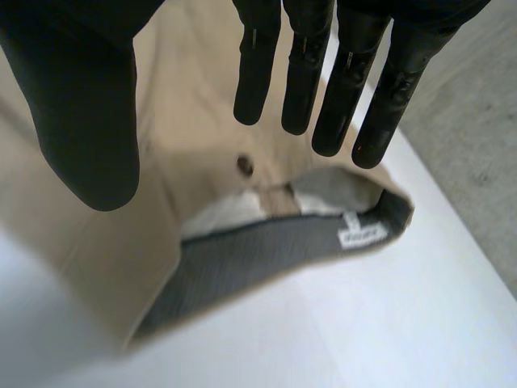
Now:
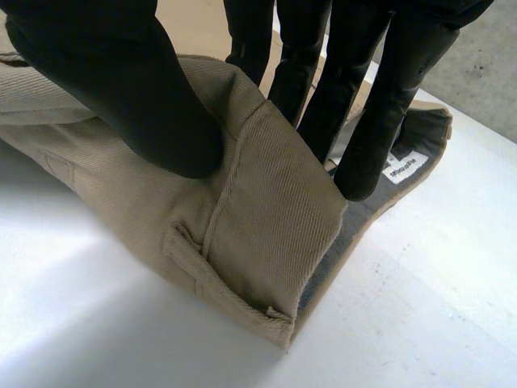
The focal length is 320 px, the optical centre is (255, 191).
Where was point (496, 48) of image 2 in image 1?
[504, 168]
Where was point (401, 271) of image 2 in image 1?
[309, 311]
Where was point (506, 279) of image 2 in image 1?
[391, 354]
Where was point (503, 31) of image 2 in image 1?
[515, 157]
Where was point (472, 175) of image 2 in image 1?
[421, 265]
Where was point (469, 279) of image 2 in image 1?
[360, 341]
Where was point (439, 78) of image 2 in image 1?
[447, 170]
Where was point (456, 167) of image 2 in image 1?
[411, 253]
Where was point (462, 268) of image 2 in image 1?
[359, 331]
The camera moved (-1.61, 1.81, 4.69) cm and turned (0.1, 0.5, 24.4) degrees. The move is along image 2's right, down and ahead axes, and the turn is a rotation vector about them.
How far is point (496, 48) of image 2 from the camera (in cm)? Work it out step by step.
Match in image 1: (504, 168)
Lens distortion: small
With the camera's turn undone = (504, 168) rotated by (-0.1, -0.5, -24.4) degrees = (468, 69)
Shift in x = 468 - 496 = -28 px
Pixels from centre = 468 - 255 = 213 px
Depth = (focal length * move right - pixels from centre * move ahead) / shift = (320 * (-1.61) - 213 * 4.69) / (-28) = (-515.2 - 998.97) / (-28) = -1514.17 / (-28) = 54.1 cm
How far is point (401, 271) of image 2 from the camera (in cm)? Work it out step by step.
Match in image 1: (309, 311)
Lens distortion: small
With the camera's turn undone = (309, 311) rotated by (-0.1, -0.5, -24.4) degrees = (351, 279)
Shift in x = 351 - 401 = -50 px
Pixels from centre = 351 - 255 = 96 px
Depth = (focal length * move right - pixels from centre * move ahead) / shift = (320 * (-1.61) - 96 * 4.69) / (-50) = (-515.2 - 450.24) / (-50) = -965.44 / (-50) = 19.3 cm
